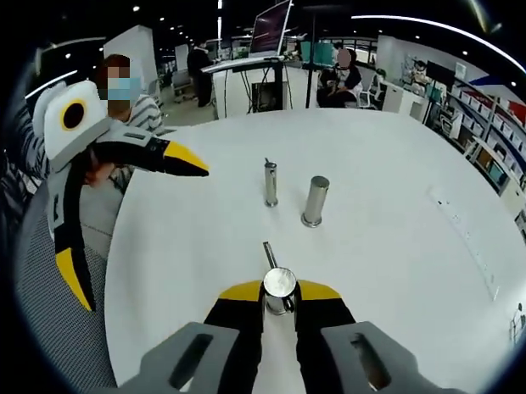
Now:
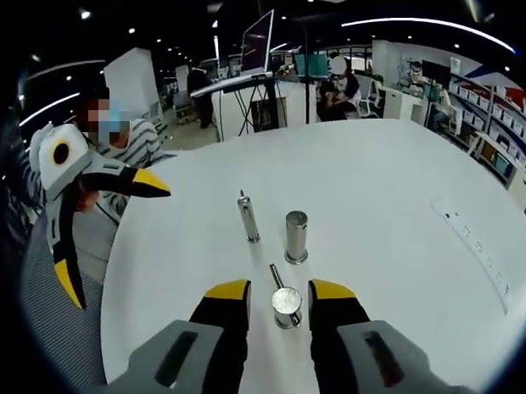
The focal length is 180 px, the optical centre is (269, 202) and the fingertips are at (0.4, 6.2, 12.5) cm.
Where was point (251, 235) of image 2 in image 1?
[270, 200]
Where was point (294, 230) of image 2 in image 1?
[317, 193]
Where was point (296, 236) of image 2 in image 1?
[317, 199]
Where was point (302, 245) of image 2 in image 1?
[319, 209]
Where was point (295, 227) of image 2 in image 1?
[318, 189]
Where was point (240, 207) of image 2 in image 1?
[266, 170]
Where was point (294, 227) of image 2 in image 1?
[317, 189]
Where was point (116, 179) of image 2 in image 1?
[141, 151]
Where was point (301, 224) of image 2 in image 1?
[324, 187]
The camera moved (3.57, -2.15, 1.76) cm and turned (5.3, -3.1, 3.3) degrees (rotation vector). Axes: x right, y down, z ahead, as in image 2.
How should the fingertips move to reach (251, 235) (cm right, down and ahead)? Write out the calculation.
Match in image 1: (270, 200)
Lens distortion: small
Without the rotation = (270, 200) rotated by (-5.3, 3.1, -3.3) degrees = (280, 216)
Shift in x = 280 - 251 = 29 px
Pixels from centre = 280 - 269 = 11 px
Depth = (focal length * move right - pixels from centre * move ahead) / shift = (180 * 3.57 - 11 * 1.76) / 29 = (642.6 - 19.36) / 29 = 623.24 / 29 = 21.5 cm
Right of the camera ≈ -2.2 cm
Down from the camera ≈ 4.1 cm
From the fingertips = (right, down, depth) - fingertips = (-2.2, 4.1, 21.5) - (0.4, 6.2, 12.5) = (-2.6, -2.1, 9.0) cm
Between the fingers? no
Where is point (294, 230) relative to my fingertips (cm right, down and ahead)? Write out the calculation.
Match in image 1: (317, 193)
Lens distortion: small
Without the rotation = (317, 193) rotated by (-5.3, 3.1, -3.3) degrees = (327, 207)
Shift in x = 327 - 294 = 33 px
Pixels from centre = 327 - 269 = 58 px
Depth = (focal length * move right - pixels from centre * move ahead) / shift = (180 * 3.57 - 58 * 1.76) / 33 = (642.6 - 102.08) / 33 = 540.52 / 33 = 16.4 cm
Right of the camera ≈ 2.3 cm
Down from the camera ≈ 2.7 cm
From the fingertips = (right, down, depth) - fingertips = (2.3, 2.7, 16.4) - (0.4, 6.2, 12.5) = (1.9, -3.5, 3.9) cm
Between the fingers? no
